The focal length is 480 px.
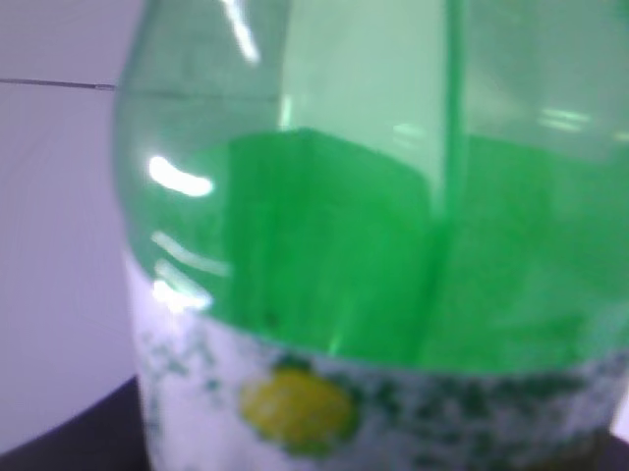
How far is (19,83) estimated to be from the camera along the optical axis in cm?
35.0

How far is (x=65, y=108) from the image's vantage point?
0.355 m

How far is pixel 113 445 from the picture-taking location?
66 millimetres

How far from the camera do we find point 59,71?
0.355m

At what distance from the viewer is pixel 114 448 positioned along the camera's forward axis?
6.5 centimetres

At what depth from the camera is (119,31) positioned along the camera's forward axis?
1.159ft

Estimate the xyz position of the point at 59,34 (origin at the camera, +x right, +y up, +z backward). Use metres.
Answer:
(-0.187, 0.135, -0.352)

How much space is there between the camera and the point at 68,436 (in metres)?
0.069

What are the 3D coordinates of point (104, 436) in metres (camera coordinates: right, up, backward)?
(-0.030, -0.030, -0.068)

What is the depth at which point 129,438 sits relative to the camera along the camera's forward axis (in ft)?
0.223

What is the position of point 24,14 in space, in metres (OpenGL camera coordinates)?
(-0.210, 0.147, -0.347)

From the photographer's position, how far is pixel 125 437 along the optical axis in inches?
2.68
